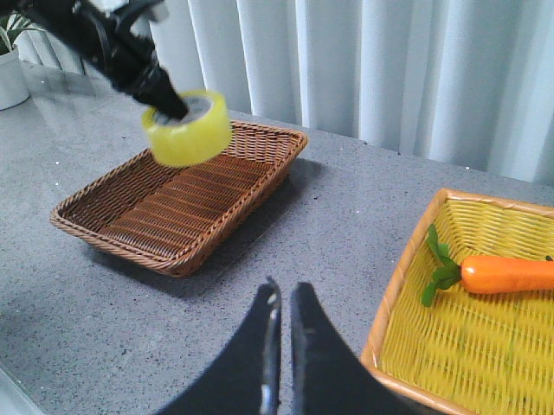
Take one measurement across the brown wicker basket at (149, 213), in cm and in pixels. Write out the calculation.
Real size ≈ 34.1 cm
Edge pixels: (104, 251), (298, 131)
Apparent size = √((298 - 104)² + (251 - 131)²) = 228 px
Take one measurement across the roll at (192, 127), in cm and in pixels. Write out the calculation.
Real size ≈ 10.4 cm
Edge pixels: (151, 142), (227, 115)
Apparent size = √((227 - 151)² + (142 - 115)²) = 81 px
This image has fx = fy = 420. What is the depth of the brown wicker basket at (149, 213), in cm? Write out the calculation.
Depth = focal length · real size / apparent size = 420 · 34.1 / 228 = 62.8 cm
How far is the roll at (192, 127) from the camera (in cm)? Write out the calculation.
Depth = focal length · real size / apparent size = 420 · 10.4 / 81 = 53.9 cm
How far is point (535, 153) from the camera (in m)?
0.618
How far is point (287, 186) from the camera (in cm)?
68.5
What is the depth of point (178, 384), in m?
0.422
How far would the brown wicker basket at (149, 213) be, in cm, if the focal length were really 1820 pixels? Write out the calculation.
Depth = focal length · real size / apparent size = 1820 · 34.1 / 228 = 272.2 cm
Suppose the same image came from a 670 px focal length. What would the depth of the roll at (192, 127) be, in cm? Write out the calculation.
Depth = focal length · real size / apparent size = 670 · 10.4 / 81 = 86.0 cm
